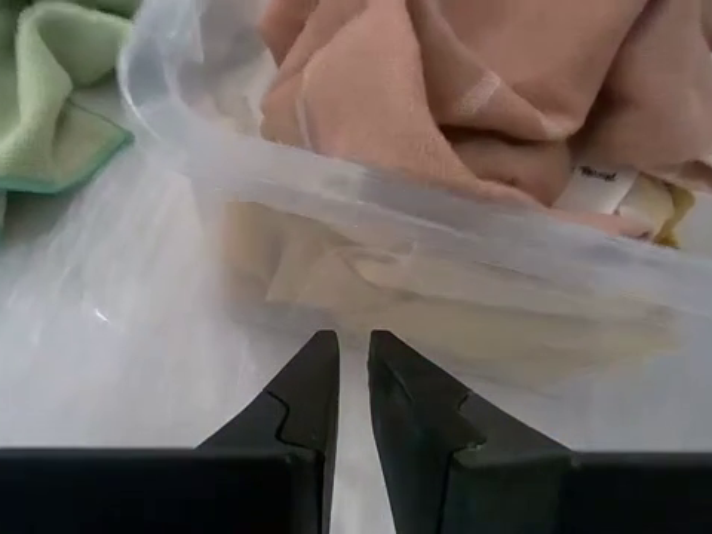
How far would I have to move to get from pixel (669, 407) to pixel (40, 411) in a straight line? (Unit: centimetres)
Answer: 33.0 centimeters.
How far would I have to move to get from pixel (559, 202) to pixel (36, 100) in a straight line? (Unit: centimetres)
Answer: 24.4 centimeters.
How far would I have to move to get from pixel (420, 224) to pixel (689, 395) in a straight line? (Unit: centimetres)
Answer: 26.8 centimeters.
